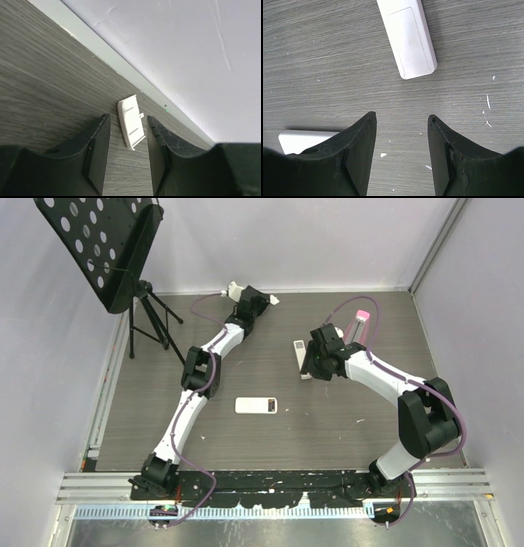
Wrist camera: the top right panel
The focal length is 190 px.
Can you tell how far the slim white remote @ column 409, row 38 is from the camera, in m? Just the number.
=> 0.171
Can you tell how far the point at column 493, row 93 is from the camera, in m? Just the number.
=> 0.184
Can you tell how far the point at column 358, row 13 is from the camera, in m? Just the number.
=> 0.203
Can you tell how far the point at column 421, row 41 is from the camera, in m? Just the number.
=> 0.169
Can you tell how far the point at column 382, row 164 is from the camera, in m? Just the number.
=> 0.272
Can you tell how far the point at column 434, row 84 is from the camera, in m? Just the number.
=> 0.202
